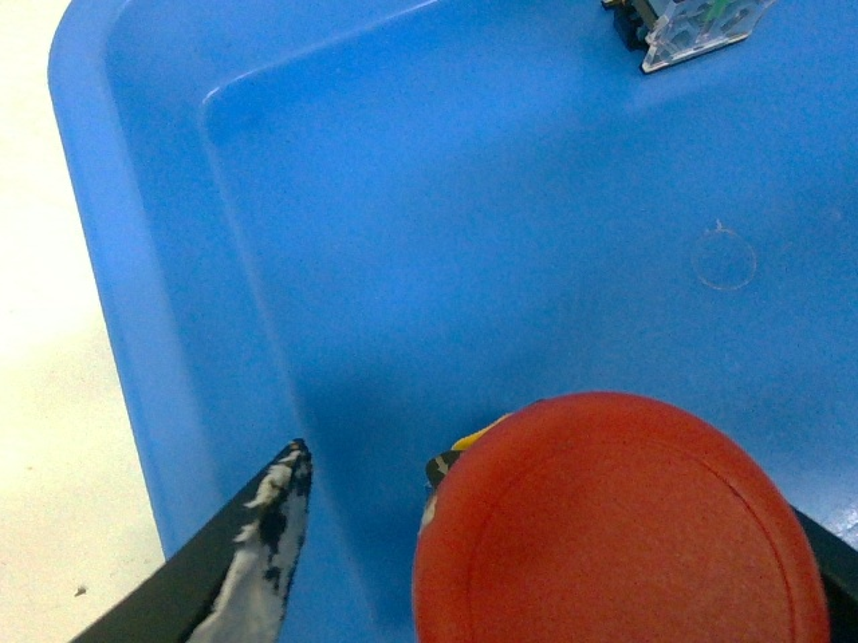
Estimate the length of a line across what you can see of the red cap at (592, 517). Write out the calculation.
Actual size ≈ 3.8 cm
Edge pixels: (435, 517), (797, 517)
Size in pixels = 797 - 435 = 362 px
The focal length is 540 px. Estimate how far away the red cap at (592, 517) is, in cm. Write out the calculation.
Distance = focal length · actual size / size in pixels = 540 · 3.8 / 362 = 5.7 cm
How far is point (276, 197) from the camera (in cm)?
14.7
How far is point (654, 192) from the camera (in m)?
0.141
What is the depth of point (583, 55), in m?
0.153
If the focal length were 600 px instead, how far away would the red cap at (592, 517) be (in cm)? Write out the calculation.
Distance = focal length · actual size / size in pixels = 600 · 3.8 / 362 = 6.3 cm
